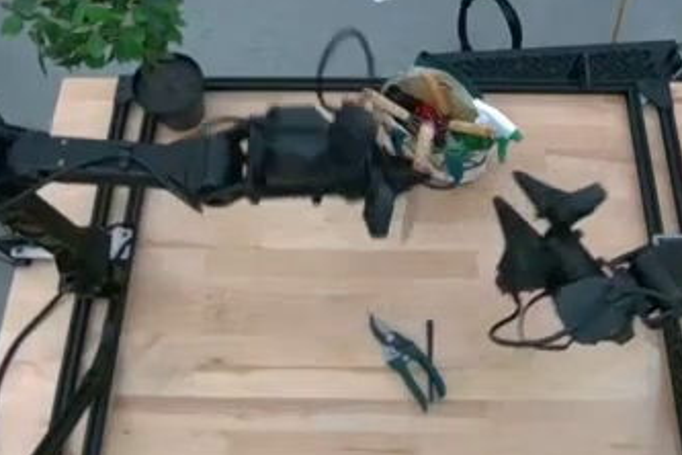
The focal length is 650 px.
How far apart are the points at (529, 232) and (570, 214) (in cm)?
11.6
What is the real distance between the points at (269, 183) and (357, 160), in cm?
10.2
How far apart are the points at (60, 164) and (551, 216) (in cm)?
51.6
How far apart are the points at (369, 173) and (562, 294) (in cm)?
25.2
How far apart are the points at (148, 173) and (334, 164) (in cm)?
19.5
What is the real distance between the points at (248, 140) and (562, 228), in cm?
35.8
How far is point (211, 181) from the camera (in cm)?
68.3
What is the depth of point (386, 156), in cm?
78.2
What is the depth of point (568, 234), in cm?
73.0
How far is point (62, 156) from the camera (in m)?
0.659
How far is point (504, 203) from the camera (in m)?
0.802
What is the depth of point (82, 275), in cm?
90.6
